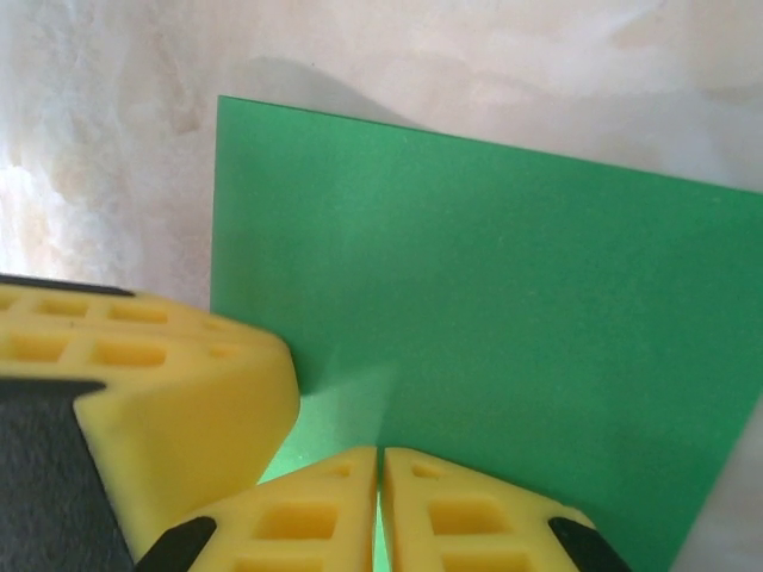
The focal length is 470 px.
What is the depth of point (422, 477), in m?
0.077
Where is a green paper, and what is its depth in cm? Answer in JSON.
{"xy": [539, 321], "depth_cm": 6.9}
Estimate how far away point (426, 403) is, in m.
0.083
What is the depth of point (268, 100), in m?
0.093
